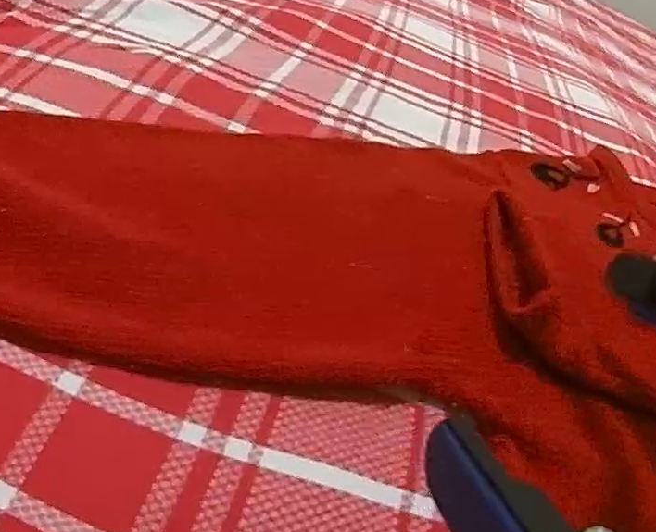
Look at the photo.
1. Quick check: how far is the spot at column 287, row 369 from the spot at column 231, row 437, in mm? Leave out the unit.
28
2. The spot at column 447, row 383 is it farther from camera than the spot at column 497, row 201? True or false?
false
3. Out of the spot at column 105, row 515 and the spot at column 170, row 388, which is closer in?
spot at column 105, row 515
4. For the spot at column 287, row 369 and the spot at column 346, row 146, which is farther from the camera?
spot at column 346, row 146
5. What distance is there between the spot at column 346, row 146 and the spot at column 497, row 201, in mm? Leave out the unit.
80
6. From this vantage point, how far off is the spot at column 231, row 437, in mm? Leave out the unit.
156
